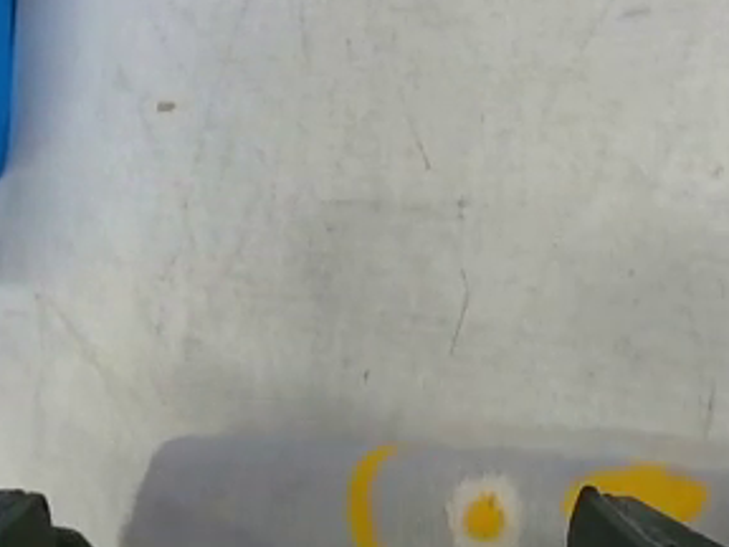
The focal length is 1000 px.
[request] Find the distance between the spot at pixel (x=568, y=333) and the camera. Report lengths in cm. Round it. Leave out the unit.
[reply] 22
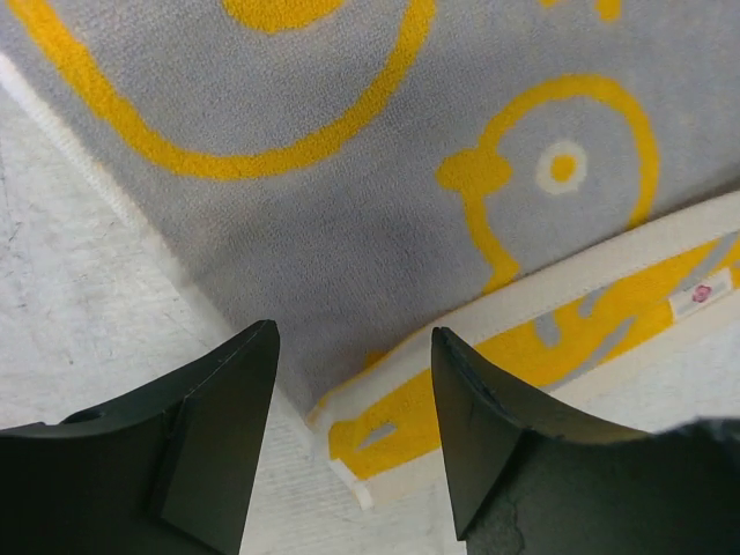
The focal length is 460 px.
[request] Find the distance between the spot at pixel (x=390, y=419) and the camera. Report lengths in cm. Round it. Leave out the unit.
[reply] 19
